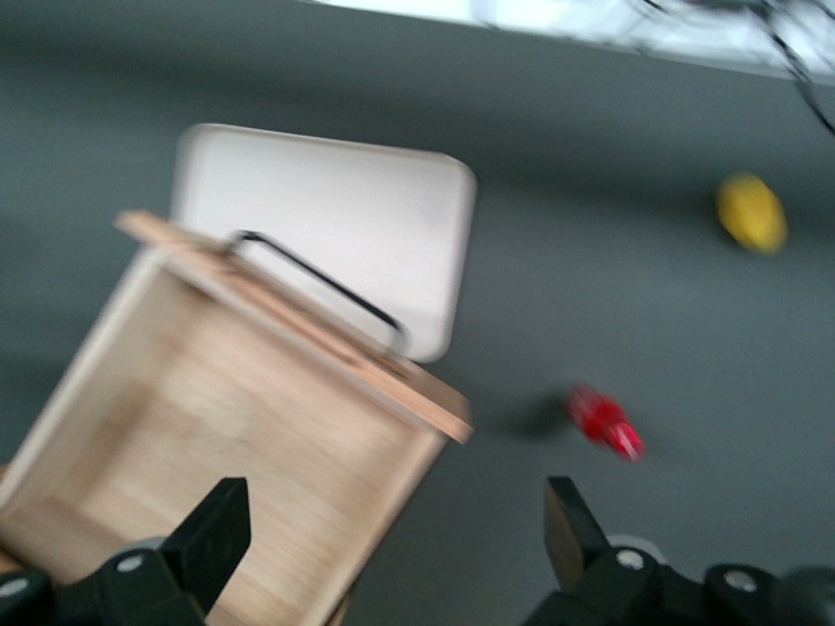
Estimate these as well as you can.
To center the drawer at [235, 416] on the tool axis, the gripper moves 15.1 cm left and 6.8 cm down.
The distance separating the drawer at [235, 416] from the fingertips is 31.0 cm.
